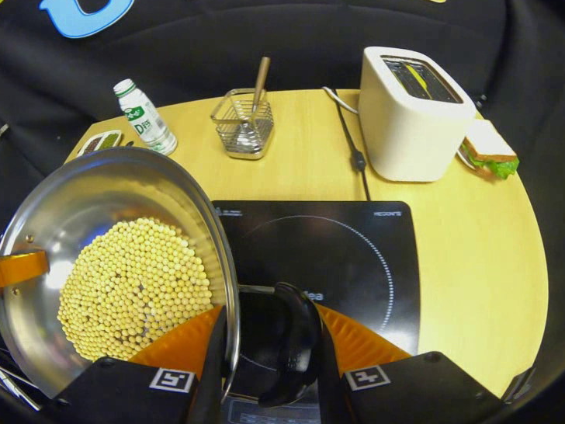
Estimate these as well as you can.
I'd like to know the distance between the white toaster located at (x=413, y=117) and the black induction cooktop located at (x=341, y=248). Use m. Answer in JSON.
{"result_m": 0.193}

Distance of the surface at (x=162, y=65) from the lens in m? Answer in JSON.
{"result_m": 0.529}

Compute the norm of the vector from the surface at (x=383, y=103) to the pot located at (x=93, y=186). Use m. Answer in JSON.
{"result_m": 0.357}

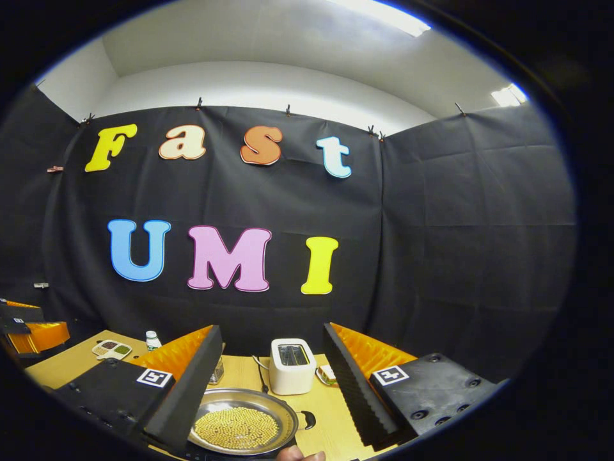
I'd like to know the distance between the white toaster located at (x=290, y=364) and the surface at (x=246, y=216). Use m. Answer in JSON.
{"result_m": 0.708}

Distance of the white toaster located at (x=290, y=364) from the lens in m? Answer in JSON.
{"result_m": 0.472}

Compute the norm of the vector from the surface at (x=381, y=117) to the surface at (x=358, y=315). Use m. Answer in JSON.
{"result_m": 1.652}

